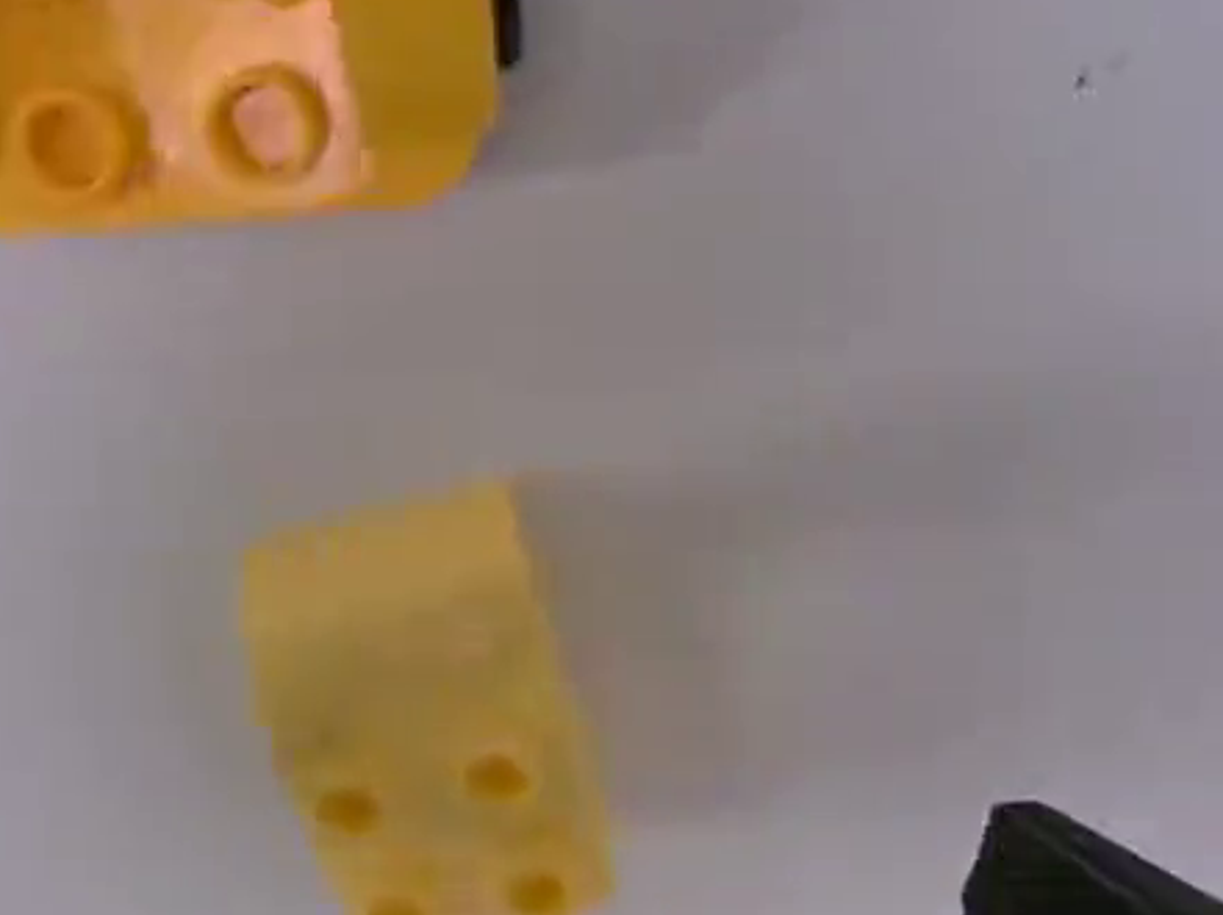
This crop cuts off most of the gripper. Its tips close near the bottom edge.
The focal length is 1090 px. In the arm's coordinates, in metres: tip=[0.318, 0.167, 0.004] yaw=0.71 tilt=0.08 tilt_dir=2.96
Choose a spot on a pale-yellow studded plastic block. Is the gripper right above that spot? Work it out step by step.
Pale-yellow studded plastic block: at (414, 702)
Going straight down, the gripper lands at: (470, 732)
Offset right in the picture ~ -0.006 m
Offset up in the picture ~ 0.004 m
Picture right, in the arm's axes = (cos(yaw), sin(yaw)) = (cos(0.71), sin(0.71)) = (0.758, 0.652)
Picture up, in the arm's axes = (-sin(yaw), cos(yaw)) = (-0.652, 0.758)
Move = offset right * picture right + offset up * picture up = -0.006 * (0.758, 0.652) + 0.004 * (-0.652, 0.758) = (-0.007, -0.001) m
New position = tip + move = (0.318, 0.167) + (-0.007, -0.001) = (0.311, 0.166) m
Length of the move = sqrt((-0.007)**2 + (-0.001)**2) = 0.007 m
Lined up (within 0.02 m)? 0.007 < 0.02, so yes
